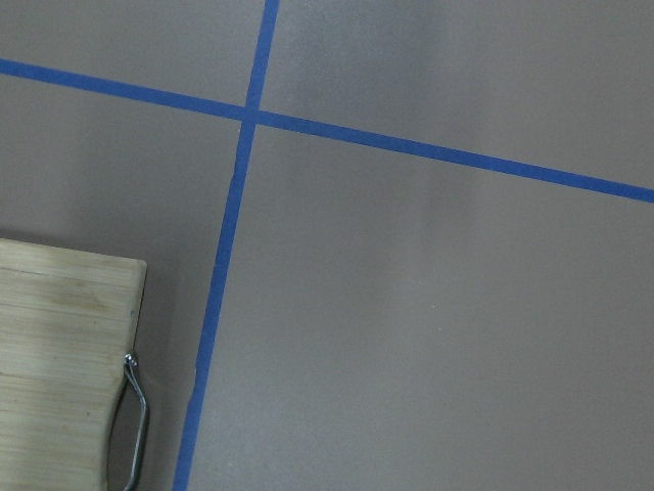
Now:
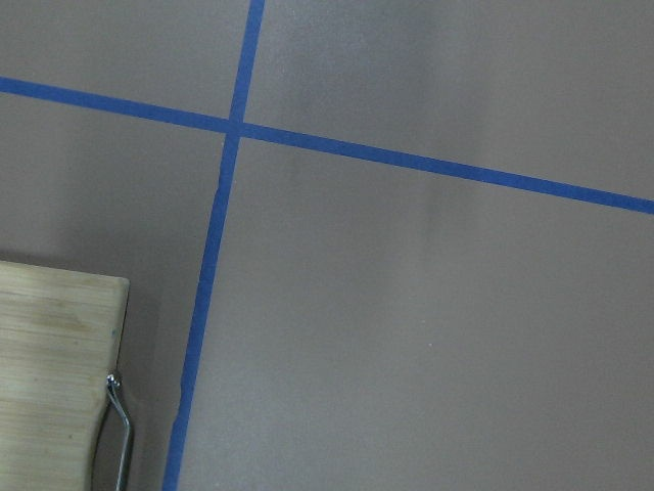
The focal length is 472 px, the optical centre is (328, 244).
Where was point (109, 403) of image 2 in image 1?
[127, 381]
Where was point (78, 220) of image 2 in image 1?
[96, 203]
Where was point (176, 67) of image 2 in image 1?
[193, 55]
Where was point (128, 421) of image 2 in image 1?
[144, 400]
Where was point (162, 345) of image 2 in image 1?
[178, 326]
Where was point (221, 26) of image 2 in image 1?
[237, 16]
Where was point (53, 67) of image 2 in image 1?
[74, 53]
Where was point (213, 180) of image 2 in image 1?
[228, 166]
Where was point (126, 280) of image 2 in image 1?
[143, 262]
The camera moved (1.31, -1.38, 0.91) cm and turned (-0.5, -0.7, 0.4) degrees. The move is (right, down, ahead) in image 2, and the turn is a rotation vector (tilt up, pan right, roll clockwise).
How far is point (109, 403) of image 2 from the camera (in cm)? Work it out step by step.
Match in image 1: (127, 381)
Lens distortion: small
With the camera's turn undone = (127, 381) rotated by (0.5, 0.7, -0.4) degrees = (135, 377)
Shift in x = 135 − 109 = 26 px
Pixels from centre = 135 − 328 = -193 px
Depth = (focal length × move right − pixels from centre × move ahead) ÷ shift = (472 × 1.31 − (-193) × 0.91) ÷ 26 = (618.32 − (-175.63)) ÷ 26 = 793.95 ÷ 26 = 30.5 cm
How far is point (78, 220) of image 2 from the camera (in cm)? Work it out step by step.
Match in image 1: (96, 203)
Lens distortion: small
With the camera's turn undone = (96, 203) rotated by (0.5, 0.7, -0.4) degrees = (103, 201)
Shift in x = 103 − 78 = 25 px
Pixels from centre = 103 − 328 = -225 px
Depth = (focal length × move right − pixels from centre × move ahead) ÷ shift = (472 × 1.31 − (-225) × 0.91) ÷ 25 = (618.32 − (-204.75)) ÷ 25 = 823.07 ÷ 25 = 32.9 cm
